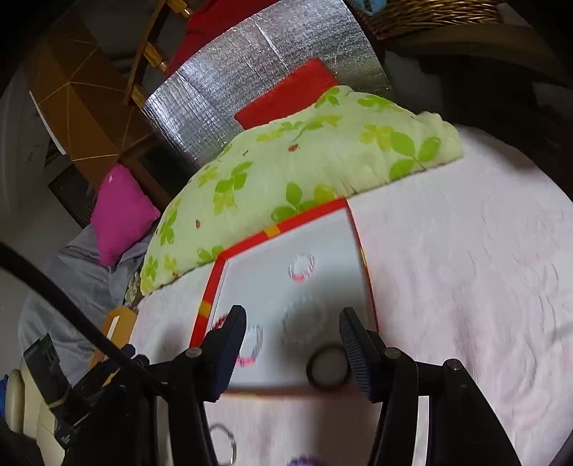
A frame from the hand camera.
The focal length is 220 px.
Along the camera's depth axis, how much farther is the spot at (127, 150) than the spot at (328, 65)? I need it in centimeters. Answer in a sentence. Relative to the camera, the spot at (127, 150) is deeper than the spot at (328, 65) by 12.5 cm.
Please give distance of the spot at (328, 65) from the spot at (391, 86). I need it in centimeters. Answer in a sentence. The Euclidean distance from the spot at (328, 65) to the spot at (391, 86) measures 24.9 cm.
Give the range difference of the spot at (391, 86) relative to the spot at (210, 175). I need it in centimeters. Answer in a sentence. Compared with the spot at (210, 175), the spot at (391, 86) is farther from the lens by 9.3 cm.
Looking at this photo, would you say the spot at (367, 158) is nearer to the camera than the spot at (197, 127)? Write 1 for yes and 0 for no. 1
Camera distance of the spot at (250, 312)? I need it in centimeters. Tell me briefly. The depth of the spot at (250, 312) is 31.1 cm.
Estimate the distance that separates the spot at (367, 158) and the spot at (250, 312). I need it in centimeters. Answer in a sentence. Measured point to point, the spot at (367, 158) and the spot at (250, 312) are 29.9 cm apart.
